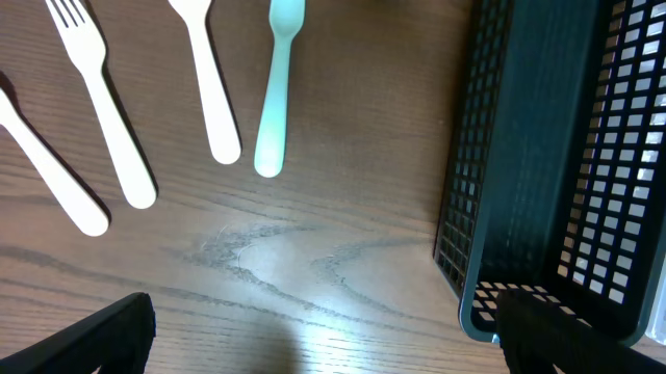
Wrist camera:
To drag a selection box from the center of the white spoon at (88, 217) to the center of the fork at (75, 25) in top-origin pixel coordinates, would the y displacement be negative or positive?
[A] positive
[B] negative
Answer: B
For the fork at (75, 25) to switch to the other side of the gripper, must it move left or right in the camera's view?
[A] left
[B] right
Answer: B
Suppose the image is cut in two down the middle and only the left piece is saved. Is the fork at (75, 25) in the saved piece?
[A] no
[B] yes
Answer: B
